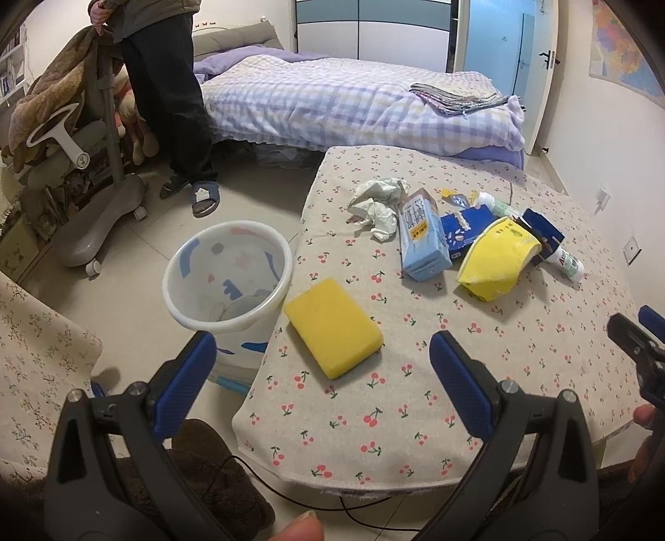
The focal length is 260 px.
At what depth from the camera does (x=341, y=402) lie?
19.9 cm

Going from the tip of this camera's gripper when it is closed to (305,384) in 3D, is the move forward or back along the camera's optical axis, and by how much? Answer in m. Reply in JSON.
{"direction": "forward", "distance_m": 0.086}

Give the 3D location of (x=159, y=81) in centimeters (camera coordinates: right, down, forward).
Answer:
(-56.5, -62.4, 58.2)

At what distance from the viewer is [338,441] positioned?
0.176 metres

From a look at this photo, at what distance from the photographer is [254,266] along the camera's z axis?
0.435 meters

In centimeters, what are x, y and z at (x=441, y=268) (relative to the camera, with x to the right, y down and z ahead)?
(13.1, 0.7, 26.1)

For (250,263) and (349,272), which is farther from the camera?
(250,263)

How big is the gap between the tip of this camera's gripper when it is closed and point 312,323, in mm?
96

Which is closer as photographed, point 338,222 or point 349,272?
point 349,272

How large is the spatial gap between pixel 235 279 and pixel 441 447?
41.4 cm

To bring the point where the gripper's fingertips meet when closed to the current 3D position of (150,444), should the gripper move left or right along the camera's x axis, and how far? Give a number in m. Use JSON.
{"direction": "left", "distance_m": 0.044}

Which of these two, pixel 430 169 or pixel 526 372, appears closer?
pixel 526 372

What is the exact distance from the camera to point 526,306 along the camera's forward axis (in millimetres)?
251

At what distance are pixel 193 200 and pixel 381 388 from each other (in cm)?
96.6

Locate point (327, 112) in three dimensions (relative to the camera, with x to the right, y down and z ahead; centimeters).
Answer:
(1.4, -41.0, 61.9)

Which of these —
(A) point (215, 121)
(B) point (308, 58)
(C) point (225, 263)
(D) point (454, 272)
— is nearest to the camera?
(D) point (454, 272)

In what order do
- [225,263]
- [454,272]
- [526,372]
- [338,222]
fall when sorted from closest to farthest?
[526,372]
[454,272]
[338,222]
[225,263]

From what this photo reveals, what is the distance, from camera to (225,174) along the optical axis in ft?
3.550

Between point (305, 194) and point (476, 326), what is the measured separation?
82.0 cm

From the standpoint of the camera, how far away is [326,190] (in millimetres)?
425

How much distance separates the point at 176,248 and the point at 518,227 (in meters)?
0.917

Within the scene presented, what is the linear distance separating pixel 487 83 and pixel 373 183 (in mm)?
1709

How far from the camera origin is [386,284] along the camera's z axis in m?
0.283

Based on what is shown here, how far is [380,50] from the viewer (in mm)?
1779

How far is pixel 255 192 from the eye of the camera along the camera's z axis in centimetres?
97.0

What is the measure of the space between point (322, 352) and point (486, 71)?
14.792ft

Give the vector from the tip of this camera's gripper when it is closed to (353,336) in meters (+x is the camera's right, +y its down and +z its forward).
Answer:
(0.026, 0.028, 0.079)
